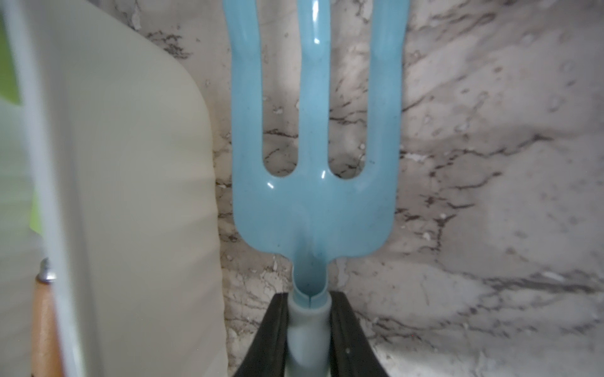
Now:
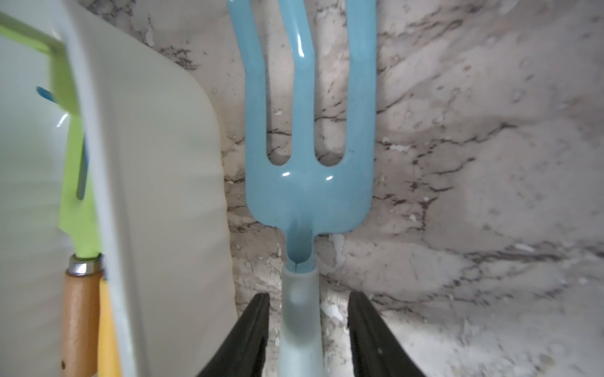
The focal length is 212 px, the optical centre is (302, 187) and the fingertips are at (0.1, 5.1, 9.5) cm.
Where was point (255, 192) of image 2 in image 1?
[248, 208]
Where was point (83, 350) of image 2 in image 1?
[53, 363]
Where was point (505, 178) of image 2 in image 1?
[535, 197]
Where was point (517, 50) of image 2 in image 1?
[557, 51]
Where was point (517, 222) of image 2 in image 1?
[546, 247]
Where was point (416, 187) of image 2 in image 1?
[431, 202]
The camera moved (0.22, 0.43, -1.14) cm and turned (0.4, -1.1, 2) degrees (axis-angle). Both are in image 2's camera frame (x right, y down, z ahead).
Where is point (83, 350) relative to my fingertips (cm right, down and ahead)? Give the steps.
Same point in image 1: (53, 363)
Lens distortion: small
With the camera's turn undone = (53, 363) rotated by (-0.4, 1.1, -2) degrees = (67, 370)
Parallax in y = 370 - 350 = 20 px
Pixels from centre = 370 - 187 = 183 px
Depth = (focal length × move down - pixels from centre × move ahead) / parallax = (212 × 0.43 - 183 × (-1.14)) / 20 = (91.16 - (-208.62)) / 20 = 299.78 / 20 = 15.0 cm
Right of the camera ≈ -15.6 cm
Down from the camera ≈ 10.8 cm
From the fingertips = (right, down, depth) - fingertips = (-15.6, 10.8, 15.0) - (0.1, 5.1, 9.5) = (-15.7, 5.7, 5.5) cm
Between the fingers? no
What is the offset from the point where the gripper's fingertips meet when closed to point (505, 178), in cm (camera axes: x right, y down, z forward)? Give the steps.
Same point in image 1: (535, 197)
Lens distortion: small
With the camera's turn undone = (535, 197) rotated by (-0.4, 1.1, -2) degrees = (544, 190)
Parallax in x = 544 - 505 = 39 px
Pixels from centre = 544 - 302 = 242 px
Depth = (focal length × move right - pixels from centre × move ahead) / parallax = (212 × 0.22 - 242 × (-1.14)) / 39 = (46.64 - (-275.88)) / 39 = 322.52 / 39 = 8.3 cm
Right of the camera = (x - centre x) × depth / focal length = (505 - 302) × 8.3 / 212 = 7.9 cm
Down from the camera = (y - centre y) × depth / focal length = (178 - 187) × 8.3 / 212 = -0.4 cm
From the fingertips = (right, down, depth) - fingertips = (7.9, -0.4, 8.3) - (0.1, 5.1, 9.5) = (7.8, -5.5, -1.2) cm
Between the fingers? no
